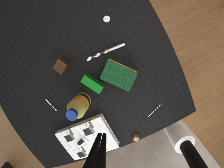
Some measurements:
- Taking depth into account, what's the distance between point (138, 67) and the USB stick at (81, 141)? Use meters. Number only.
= 0.312
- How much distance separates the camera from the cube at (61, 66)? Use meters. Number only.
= 0.380
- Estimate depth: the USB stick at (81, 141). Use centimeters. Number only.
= 43.5
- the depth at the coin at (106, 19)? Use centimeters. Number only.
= 37.3
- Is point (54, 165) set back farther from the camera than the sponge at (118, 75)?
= Yes
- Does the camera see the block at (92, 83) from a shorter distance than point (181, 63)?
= Yes
